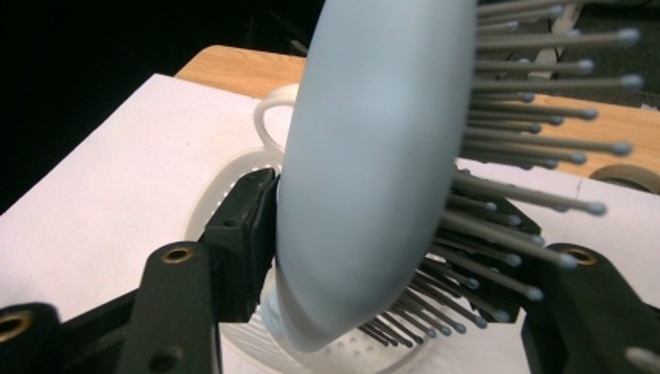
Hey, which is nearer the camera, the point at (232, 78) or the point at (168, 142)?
In the depth comparison of the point at (232, 78) and the point at (168, 142), the closer one is the point at (168, 142).

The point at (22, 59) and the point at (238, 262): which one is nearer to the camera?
Comparing the point at (22, 59) and the point at (238, 262), the smaller distance from the camera belongs to the point at (238, 262).

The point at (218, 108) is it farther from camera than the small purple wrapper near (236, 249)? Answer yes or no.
No small purple wrapper in view, so I can't say.

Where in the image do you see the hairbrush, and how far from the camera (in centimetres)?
(366, 179), 6.1 centimetres

